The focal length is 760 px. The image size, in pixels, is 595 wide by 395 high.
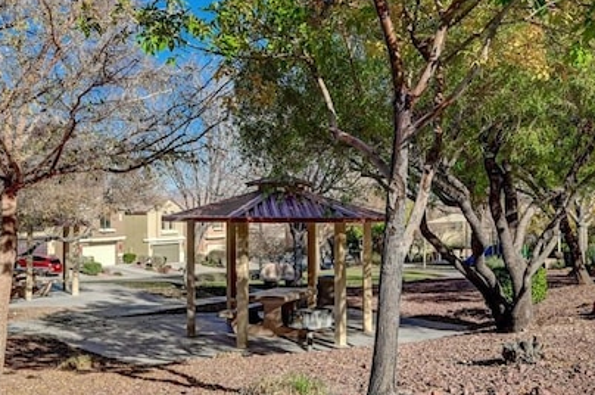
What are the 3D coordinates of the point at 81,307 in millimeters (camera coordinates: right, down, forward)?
(-6232, 3174, 22165)

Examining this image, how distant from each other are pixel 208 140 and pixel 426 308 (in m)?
10.7

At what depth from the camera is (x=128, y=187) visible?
67.6 ft

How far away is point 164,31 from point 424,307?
550 inches

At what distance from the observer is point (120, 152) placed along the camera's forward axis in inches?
395

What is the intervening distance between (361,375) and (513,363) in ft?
6.71

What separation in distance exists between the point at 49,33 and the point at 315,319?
7225mm

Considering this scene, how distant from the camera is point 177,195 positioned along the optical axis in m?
35.7

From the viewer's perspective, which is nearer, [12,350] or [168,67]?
[168,67]

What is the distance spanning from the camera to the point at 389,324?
22.5 ft

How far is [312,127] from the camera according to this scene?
36.7 ft

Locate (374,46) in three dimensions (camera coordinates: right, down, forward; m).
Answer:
(0.95, -1.85, 9.34)

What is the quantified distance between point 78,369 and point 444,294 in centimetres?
1444

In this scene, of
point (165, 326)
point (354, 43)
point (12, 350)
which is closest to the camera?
point (354, 43)

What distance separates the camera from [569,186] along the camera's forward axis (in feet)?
41.7

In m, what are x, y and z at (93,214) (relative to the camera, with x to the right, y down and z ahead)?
(-5.90, 0.49, 22.21)

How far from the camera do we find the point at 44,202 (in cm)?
1899

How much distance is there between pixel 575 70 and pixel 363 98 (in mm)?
2861

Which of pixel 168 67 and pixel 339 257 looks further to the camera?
pixel 339 257

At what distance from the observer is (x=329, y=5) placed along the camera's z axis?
8778mm

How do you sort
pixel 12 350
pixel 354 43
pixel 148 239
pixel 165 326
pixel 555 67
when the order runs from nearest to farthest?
pixel 555 67 < pixel 354 43 < pixel 12 350 < pixel 165 326 < pixel 148 239

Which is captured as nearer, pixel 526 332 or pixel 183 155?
pixel 183 155

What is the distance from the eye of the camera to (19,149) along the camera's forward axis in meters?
9.41
